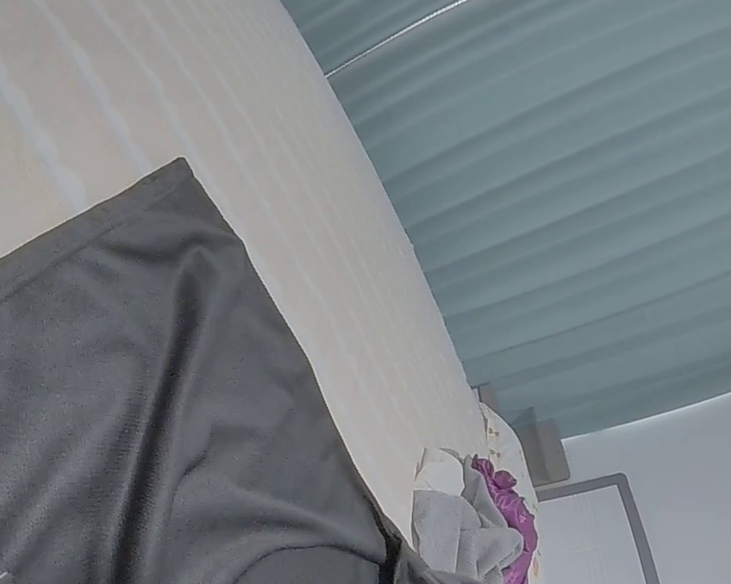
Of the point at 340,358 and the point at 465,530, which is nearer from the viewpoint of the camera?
the point at 340,358

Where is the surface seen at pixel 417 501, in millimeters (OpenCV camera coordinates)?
(77, 261, 545)

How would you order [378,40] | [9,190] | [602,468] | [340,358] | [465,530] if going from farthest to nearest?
[602,468] > [378,40] > [465,530] > [340,358] > [9,190]

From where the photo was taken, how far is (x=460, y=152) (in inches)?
61.41

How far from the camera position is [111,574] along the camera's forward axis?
0.14m

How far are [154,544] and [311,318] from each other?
0.989ft

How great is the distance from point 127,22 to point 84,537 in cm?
40.7

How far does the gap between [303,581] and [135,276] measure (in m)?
0.23

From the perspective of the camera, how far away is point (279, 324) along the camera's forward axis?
0.35 metres

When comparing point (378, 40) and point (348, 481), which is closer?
point (348, 481)

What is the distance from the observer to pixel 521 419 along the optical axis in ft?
6.32

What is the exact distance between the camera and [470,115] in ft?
4.96

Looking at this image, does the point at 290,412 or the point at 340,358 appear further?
the point at 340,358

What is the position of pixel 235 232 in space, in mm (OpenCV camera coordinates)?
(-97, -47, 335)

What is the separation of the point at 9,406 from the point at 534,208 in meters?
1.67

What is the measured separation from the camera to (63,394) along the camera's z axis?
0.15 m

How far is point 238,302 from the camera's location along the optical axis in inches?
12.19

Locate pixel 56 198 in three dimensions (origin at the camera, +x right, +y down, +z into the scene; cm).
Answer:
(-15.4, -5.5, 19.3)

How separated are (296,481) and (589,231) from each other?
62.27 inches

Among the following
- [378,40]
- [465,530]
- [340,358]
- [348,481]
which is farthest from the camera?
[378,40]

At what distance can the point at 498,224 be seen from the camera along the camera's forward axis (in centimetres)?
163.1

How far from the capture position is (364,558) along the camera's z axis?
0.37 meters

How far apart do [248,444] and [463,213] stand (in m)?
1.48
